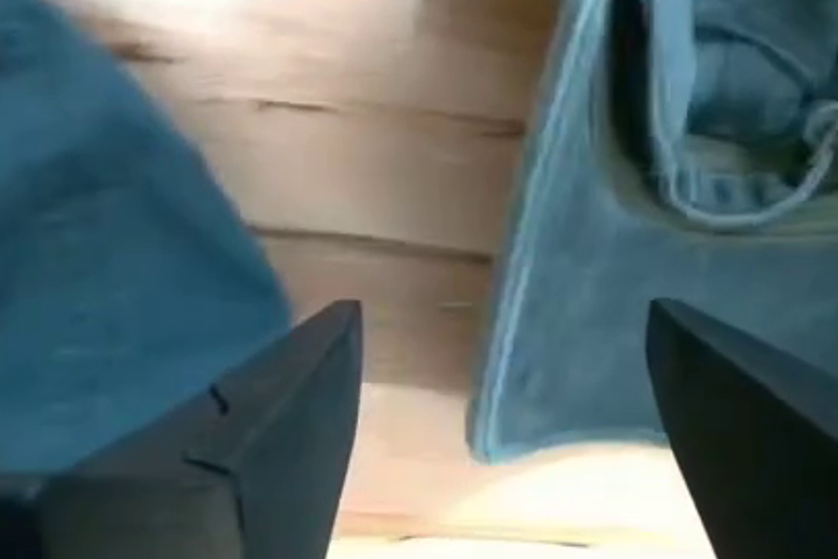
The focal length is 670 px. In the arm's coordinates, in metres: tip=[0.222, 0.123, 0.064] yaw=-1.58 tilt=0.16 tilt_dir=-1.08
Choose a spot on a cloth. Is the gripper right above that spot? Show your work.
Cloth: at (27, 290)
Spot straight below the gripper: (448, 195)
Error right in the picture ≈ -0.100 m
Error up in the picture ≈ -0.011 m
Picture right, in the arm's axes = (cos(yaw), sin(yaw)) = (cos(-1.58), sin(-1.58)) = (-0.009, -1.000)
Picture up, in the arm's axes = (-sin(yaw), cos(yaw)) = (1.000, -0.009)
Move = error right · picture right + error up · picture up = -0.100 · (-0.009, -1.000) + (-0.011) · (1.000, -0.009) = (-0.010, 0.100) m
Target = tip + move = (0.222, 0.123) + (-0.010, 0.100) = (0.212, 0.223) m
Distance to move = √((-0.010)² + 0.100²) = 0.100 m
Lined up (within 0.02 m)? 0.100 ≥ 0.02, so no
